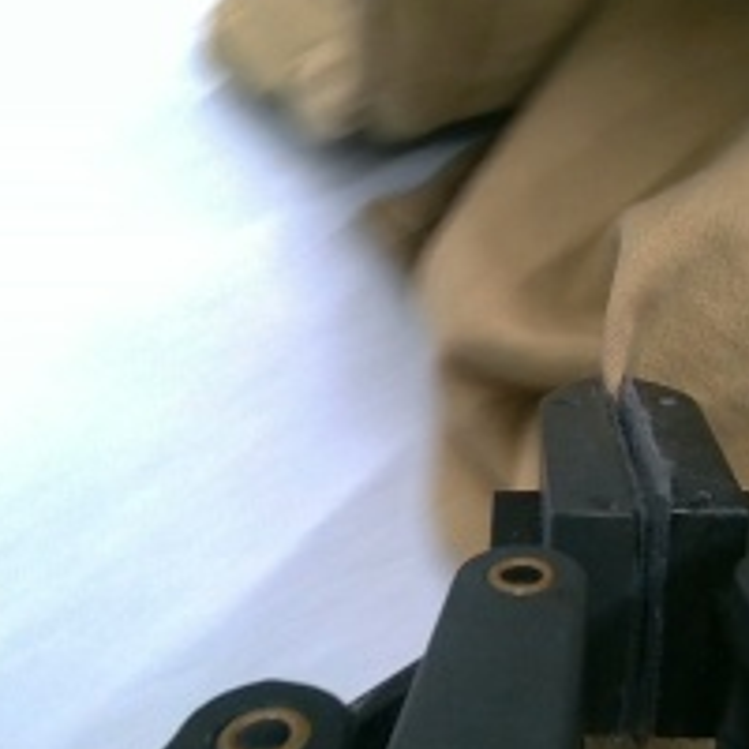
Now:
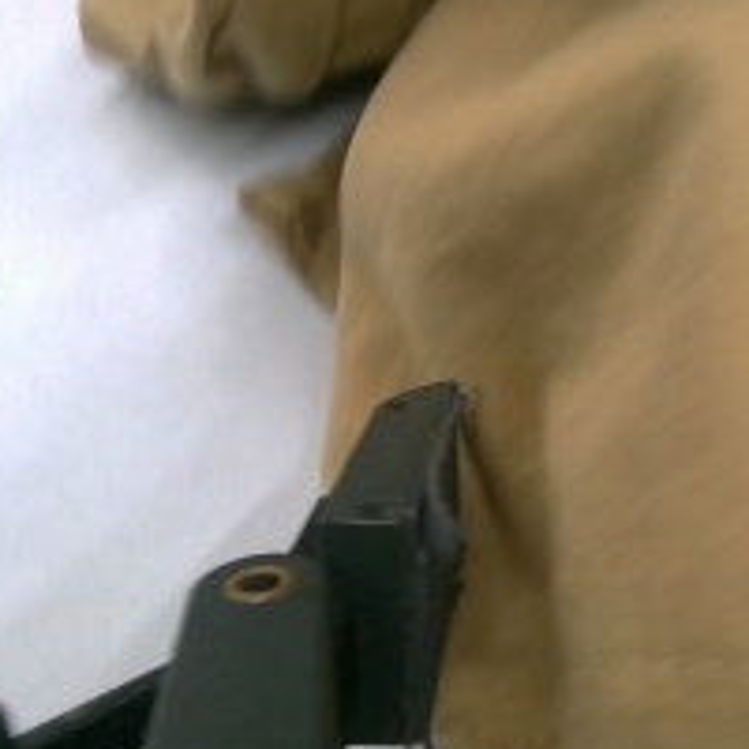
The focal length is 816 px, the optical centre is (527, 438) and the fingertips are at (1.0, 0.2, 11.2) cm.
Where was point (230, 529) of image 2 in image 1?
[319, 525]
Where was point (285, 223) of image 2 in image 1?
[406, 233]
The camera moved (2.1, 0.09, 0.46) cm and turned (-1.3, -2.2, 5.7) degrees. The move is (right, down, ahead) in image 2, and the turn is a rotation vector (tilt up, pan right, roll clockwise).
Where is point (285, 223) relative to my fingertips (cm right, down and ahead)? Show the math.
Match in image 1: (406, 233)
Lens distortion: small
With the camera's turn undone = (406, 233) rotated by (1.3, 2.2, -5.7) degrees = (417, 226)
Disparity in x = 417 - 285 = 132 px
Pixels from centre = 417 - 527 = -110 px
Depth = (focal length · move right - pixels from centre · move ahead) / disparity = (816 · 2.1 - (-110) · 0.46) / 132 = (1713.6 - (-50.6)) / 132 = 1764.2 / 132 = 13.4 cm
Right of the camera = (x - centre x) · depth / focal length = (285 - 527) · 13.4 / 816 = -4.0 cm
Down from the camera = (y - centre y) · depth / focal length = (223 - 438) · 13.4 / 816 = -3.5 cm
From the fingertips = (right, down, depth) - fingertips = (-4.0, -3.5, 13.4) - (1.0, 0.2, 11.2) = (-5.0, -3.7, 2.2) cm
Would closing now pinch that exact spot? no
